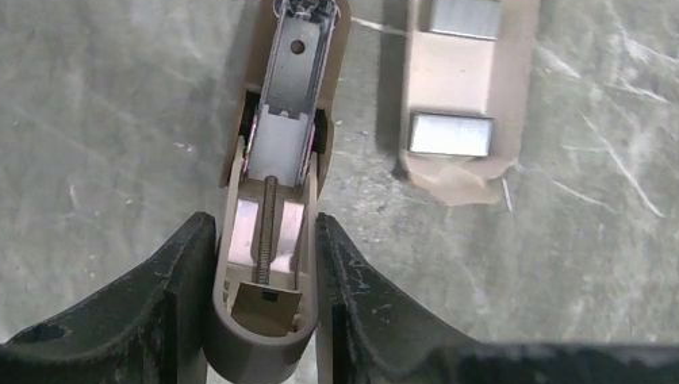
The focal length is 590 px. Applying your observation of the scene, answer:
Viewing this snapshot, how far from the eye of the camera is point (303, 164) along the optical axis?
160 mm

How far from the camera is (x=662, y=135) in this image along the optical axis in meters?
0.220

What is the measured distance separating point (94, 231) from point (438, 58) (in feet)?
0.395

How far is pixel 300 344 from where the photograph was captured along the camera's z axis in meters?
0.125

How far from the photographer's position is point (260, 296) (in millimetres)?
133

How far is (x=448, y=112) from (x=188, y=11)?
88mm

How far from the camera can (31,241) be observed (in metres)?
0.168

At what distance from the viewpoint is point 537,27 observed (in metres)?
0.197

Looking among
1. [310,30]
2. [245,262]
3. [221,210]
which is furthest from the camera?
[221,210]

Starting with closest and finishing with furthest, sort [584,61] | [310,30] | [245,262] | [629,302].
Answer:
[245,262] < [310,30] < [584,61] < [629,302]

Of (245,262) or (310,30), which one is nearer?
(245,262)

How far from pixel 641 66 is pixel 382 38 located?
97 millimetres

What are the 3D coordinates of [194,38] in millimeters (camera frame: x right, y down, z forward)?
(-43, -45, 168)

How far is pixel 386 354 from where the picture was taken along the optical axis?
0.068 meters

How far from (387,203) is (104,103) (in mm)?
95

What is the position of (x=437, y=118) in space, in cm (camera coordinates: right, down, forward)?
(3.1, -2.4, 18.7)

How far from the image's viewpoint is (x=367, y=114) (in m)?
0.188

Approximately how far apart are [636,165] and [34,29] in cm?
20.7

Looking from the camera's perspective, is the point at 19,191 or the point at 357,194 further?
the point at 357,194

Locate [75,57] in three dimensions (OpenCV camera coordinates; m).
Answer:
(-0.076, -0.039, 0.160)

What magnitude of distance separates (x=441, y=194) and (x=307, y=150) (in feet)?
0.195

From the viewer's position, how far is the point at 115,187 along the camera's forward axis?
17.1 centimetres
